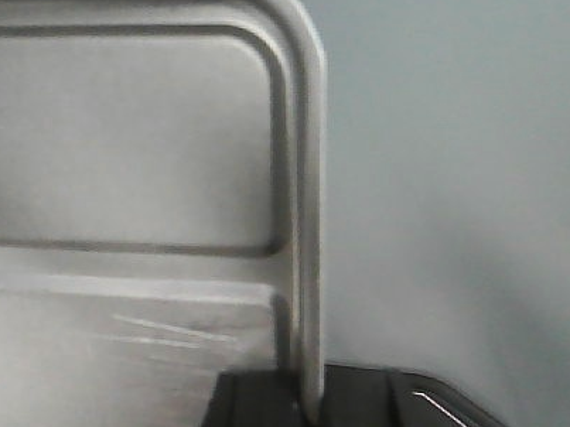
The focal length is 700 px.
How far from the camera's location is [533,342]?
35.28 inches

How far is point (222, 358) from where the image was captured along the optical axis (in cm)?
11.7

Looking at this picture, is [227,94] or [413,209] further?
[413,209]

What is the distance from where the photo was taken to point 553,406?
886 mm

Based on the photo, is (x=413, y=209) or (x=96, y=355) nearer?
(x=96, y=355)

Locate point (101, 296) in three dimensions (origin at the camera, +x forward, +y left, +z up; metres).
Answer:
(0.116, 0.030, -0.014)

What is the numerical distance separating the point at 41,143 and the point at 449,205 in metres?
0.868

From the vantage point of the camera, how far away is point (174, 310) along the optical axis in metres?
0.115

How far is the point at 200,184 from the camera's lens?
0.388 ft

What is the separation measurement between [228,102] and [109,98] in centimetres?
2.0

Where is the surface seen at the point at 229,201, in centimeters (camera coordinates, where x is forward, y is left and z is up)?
(11.9, 0.9, 0.2)

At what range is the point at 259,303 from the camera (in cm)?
11.5

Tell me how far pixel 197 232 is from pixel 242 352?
2.2 centimetres

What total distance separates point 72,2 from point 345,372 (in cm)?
6.9

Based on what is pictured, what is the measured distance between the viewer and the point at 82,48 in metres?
0.114

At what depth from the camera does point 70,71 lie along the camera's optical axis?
0.380 feet

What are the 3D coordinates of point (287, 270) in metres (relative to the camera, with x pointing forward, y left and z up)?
(0.117, 0.000, -0.010)

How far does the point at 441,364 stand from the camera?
95.6 cm

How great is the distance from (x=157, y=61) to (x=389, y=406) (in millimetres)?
63
